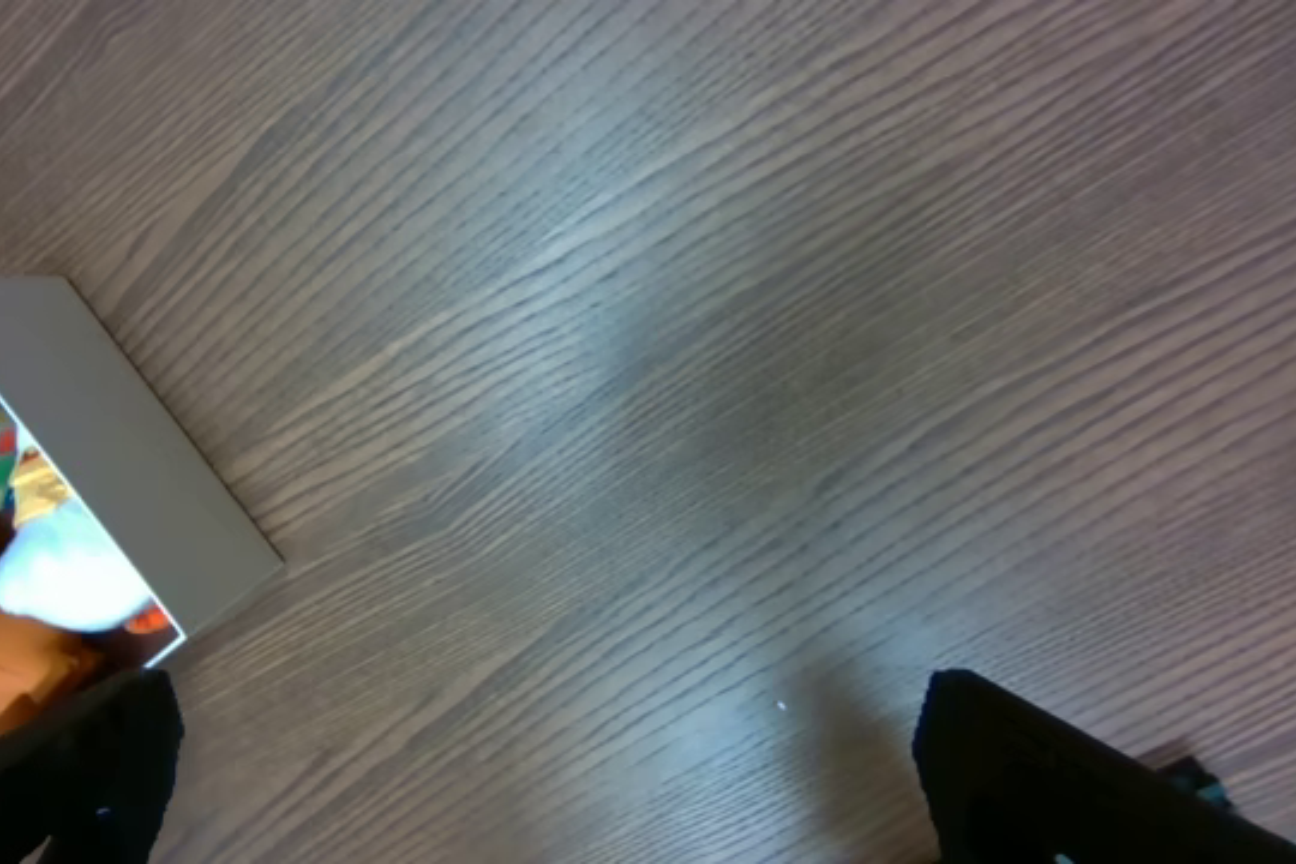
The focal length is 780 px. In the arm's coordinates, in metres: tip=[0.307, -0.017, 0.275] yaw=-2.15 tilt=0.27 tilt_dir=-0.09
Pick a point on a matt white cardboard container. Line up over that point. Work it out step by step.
Matt white cardboard container: at (1, 322)
Going straight down, the gripper lands at: (615, 389)
Offset right in the image ≈ -0.273 m
Offset up in the image ≈ 0.032 m
Image right, in the arm's axes = (cos(yaw), sin(yaw)) = (cos(-2.15), sin(-2.15)) = (-0.547, -0.837)
Image up, in the arm's axes = (-sin(yaw), cos(yaw)) = (0.837, -0.547)
Move = offset right × image right + offset up × image up = -0.273 × (-0.547, -0.837) + 0.032 × (0.837, -0.547) = (0.176, 0.211) m
New position = tip + move = (0.307, -0.017) + (0.176, 0.211) = (0.483, 0.194) m
Length of the move = √(0.176² + 0.211²) = 0.275 m
Already lined up (within 0.02 m)? 0.275 ≥ 0.02, so no
